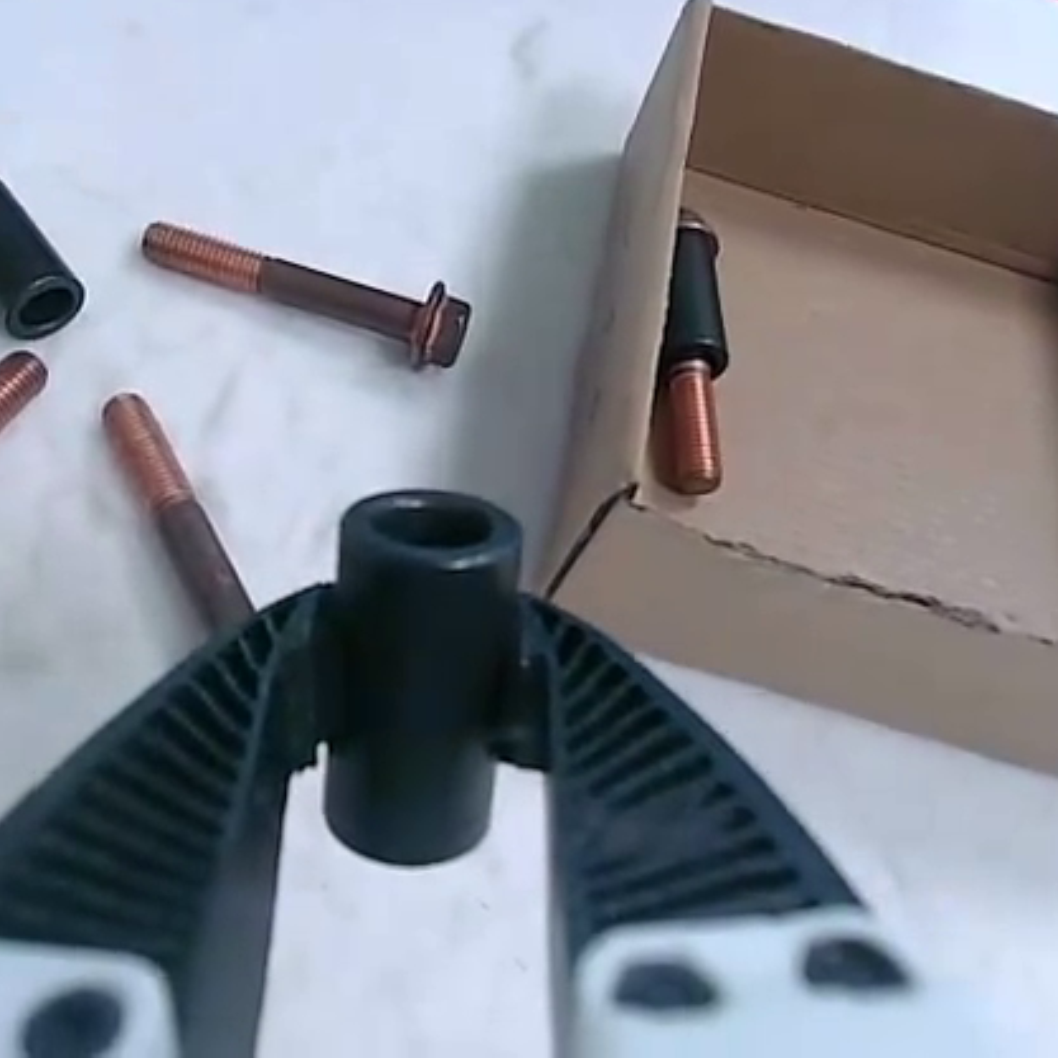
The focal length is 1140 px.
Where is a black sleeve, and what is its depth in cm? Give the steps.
Location: (424, 691)
Opposite edges: (411, 489), (446, 861)
Apparent size = sqrt((446 - 411)^2 + (861 - 489)^2) = 374 px
Real size: about 4.3 cm
Distance from the camera = focal length * real size / apparent size = 1140 * 4.3 / 374 = 13.1 cm
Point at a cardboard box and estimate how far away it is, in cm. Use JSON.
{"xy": [846, 630], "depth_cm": 20.6}
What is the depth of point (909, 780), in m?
0.229
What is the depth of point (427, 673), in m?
0.123
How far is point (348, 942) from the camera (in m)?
0.189
